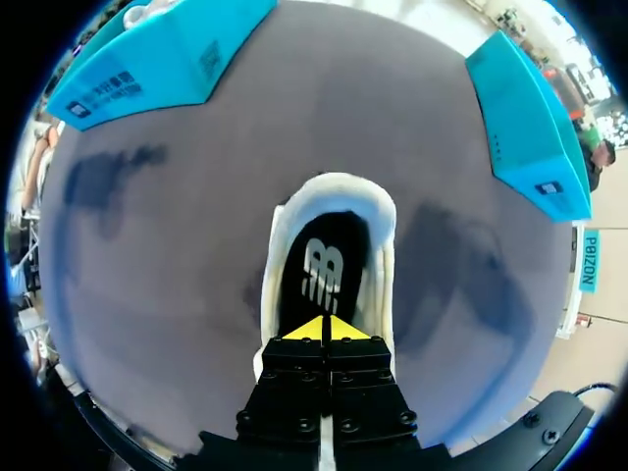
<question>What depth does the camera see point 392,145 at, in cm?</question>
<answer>20.5 centimetres</answer>
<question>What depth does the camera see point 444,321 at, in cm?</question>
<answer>21.8 centimetres</answer>
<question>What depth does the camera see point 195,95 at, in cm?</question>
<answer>15.3 centimetres</answer>
